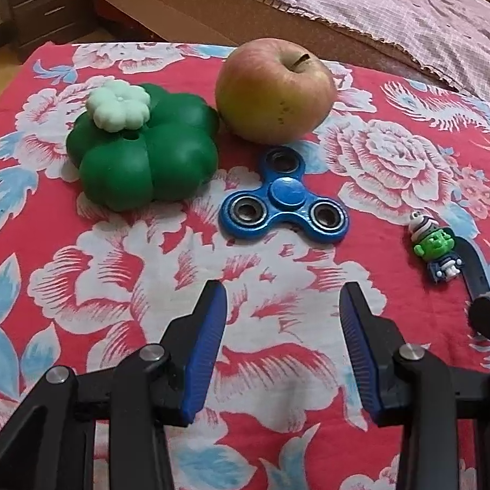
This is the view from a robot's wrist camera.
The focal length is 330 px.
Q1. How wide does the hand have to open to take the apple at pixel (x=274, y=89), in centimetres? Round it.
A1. about 7 centimetres

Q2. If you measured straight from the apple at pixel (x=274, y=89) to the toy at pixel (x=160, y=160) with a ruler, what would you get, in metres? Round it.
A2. about 0.07 metres

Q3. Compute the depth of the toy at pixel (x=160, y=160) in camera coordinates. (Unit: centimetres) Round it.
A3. about 16 centimetres

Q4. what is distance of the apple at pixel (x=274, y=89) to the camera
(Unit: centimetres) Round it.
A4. about 17 centimetres

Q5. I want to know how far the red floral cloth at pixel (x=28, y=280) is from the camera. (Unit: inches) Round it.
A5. about 5 inches

